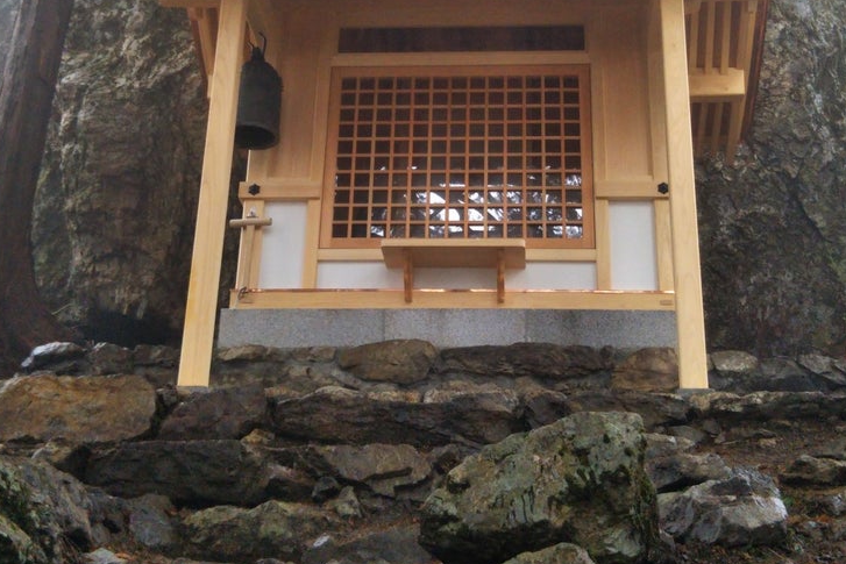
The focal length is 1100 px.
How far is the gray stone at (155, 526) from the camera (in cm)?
500.8
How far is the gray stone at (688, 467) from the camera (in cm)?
493.8
